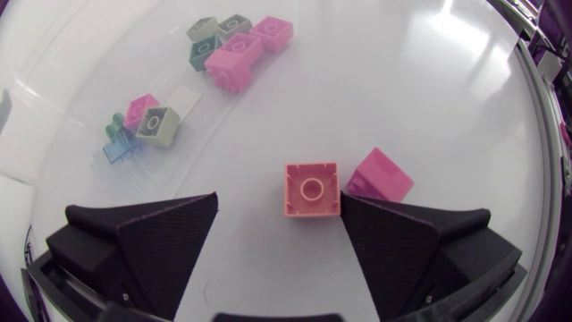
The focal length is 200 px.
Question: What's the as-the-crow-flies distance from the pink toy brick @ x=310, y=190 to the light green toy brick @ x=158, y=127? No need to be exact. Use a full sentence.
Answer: distance from the pink toy brick @ x=310, y=190 to the light green toy brick @ x=158, y=127 is roughly 14 cm

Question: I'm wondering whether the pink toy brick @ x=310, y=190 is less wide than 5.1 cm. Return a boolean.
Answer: true

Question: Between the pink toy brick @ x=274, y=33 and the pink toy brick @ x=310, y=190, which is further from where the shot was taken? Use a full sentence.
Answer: Comparing the pink toy brick @ x=310, y=190 with the pink toy brick @ x=274, y=33, the object at greater depth is the pink toy brick @ x=274, y=33.

